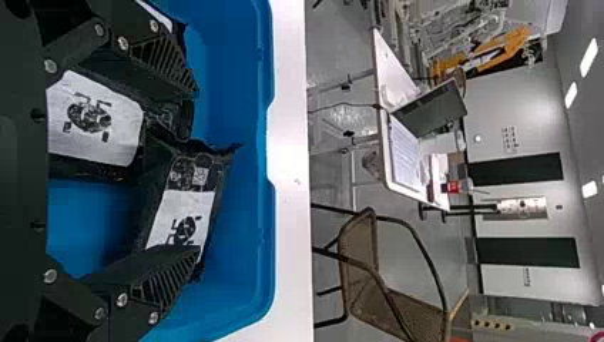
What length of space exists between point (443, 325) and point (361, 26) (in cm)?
273.6

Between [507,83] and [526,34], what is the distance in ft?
7.847

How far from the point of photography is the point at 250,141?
0.302 metres

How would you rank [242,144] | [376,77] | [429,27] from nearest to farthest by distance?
[242,144] < [376,77] < [429,27]

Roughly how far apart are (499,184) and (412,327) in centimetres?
702.2

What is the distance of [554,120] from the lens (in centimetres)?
642.8

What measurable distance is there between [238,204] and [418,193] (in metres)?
1.130

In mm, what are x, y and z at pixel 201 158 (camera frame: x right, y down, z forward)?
(-81, -8, 240)

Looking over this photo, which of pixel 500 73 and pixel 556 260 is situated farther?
pixel 500 73

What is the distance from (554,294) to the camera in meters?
6.304

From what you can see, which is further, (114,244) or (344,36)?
(344,36)

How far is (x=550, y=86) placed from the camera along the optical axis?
652.3cm

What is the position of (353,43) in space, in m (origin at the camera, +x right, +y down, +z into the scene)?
(0.442, -1.170, 2.854)

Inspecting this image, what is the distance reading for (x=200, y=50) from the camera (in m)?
0.334

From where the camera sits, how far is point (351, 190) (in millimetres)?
2243

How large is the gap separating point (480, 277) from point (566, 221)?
2.105m

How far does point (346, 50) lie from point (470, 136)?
5945 millimetres

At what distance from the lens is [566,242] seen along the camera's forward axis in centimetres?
626.5

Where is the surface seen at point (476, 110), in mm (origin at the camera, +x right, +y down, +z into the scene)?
(4077, -1422, 7362)

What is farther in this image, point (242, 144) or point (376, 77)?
point (376, 77)

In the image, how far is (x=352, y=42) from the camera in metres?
2.834

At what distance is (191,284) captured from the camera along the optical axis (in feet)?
0.929

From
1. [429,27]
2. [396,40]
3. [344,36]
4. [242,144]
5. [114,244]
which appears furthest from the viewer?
[429,27]
